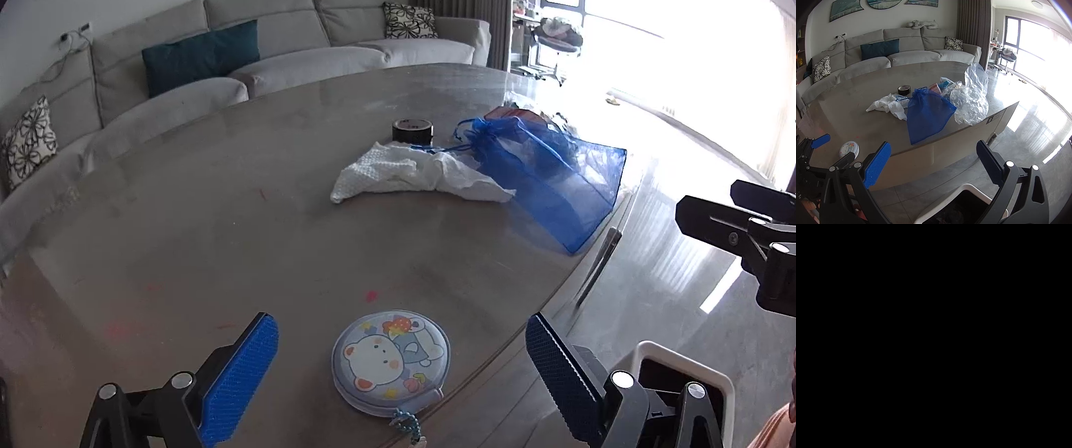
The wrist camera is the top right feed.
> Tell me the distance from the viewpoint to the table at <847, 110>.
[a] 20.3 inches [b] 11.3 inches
b
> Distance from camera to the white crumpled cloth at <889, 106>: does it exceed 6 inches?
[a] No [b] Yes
b
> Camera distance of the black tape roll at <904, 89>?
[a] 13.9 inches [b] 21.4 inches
a
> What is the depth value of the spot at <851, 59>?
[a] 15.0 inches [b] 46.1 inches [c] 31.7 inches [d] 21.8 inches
b
